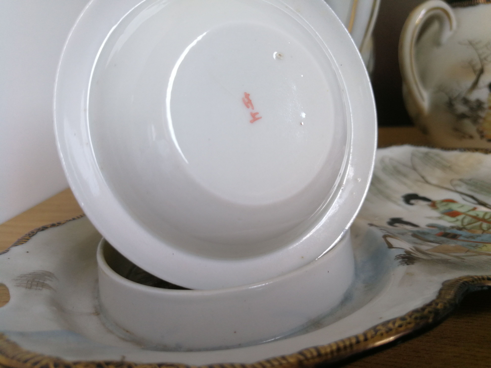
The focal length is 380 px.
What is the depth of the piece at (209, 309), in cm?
15.2
